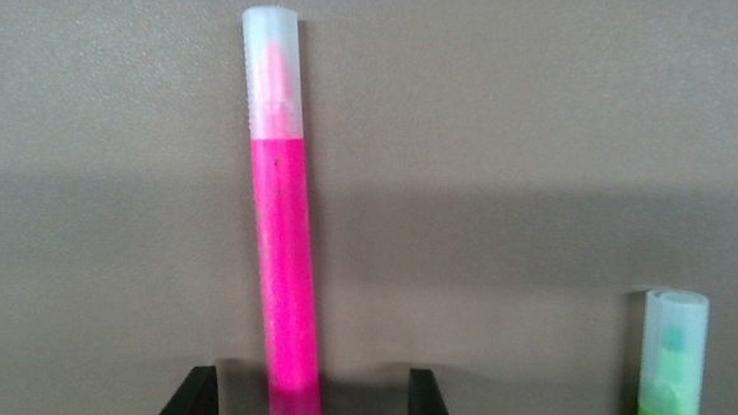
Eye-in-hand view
[INFO] EE-frame vertical error the magenta pen at column 286, row 289 (cm; count up as positive): 4
[INFO] lateral correction for the green pen at column 669, row 404 (cm; use signs: + is left): -10
[INFO] the green pen at column 669, row 404 z distance from camera (cm): 14
